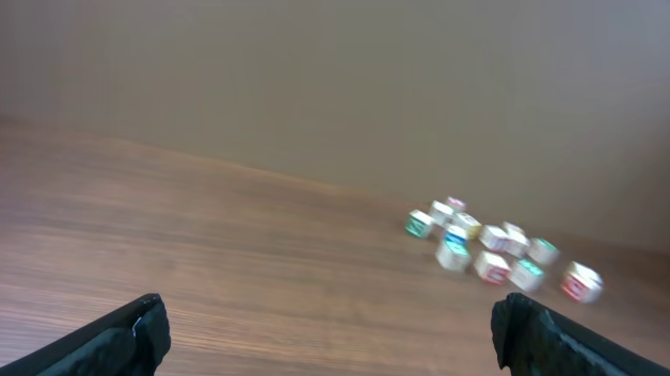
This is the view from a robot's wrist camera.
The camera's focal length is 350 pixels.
Prompt: If I'm looking through this camera, how far away is the point at (x=122, y=228)?
Response: Maybe 387 mm.

Prompt: How far away does the point at (x=222, y=229) sit from the point where this was shot?
Response: About 434 mm.

Prompt: what depth is the point at (x=148, y=241) at
Response: Somewhere near 379 mm.

Prompt: The point at (x=137, y=176) or the point at (x=221, y=242), farther from camera?
Response: The point at (x=137, y=176), I'd say.

Prompt: Compute the norm of the vector from the point at (x=221, y=242) to the point at (x=137, y=176).
Response: Looks like 183 mm.

Prompt: From where the camera is, is the point at (x=357, y=231) the more distant one compared to the point at (x=99, y=332)? (yes/no)
Response: Yes

